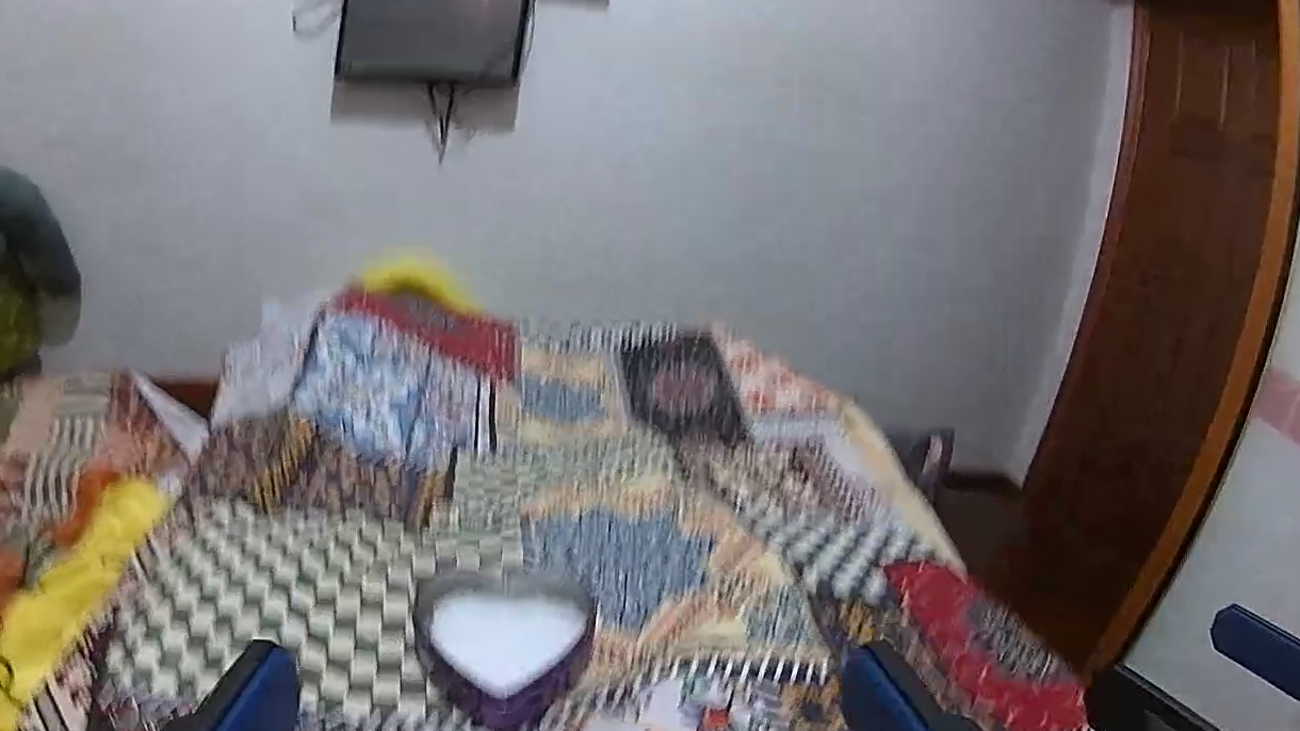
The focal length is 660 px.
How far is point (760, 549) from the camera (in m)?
0.43
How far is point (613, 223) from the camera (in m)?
1.47
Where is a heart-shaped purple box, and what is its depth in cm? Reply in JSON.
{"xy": [506, 710], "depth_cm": 30.7}
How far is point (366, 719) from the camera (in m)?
0.31
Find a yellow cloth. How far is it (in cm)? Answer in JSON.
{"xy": [45, 623], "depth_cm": 34.8}
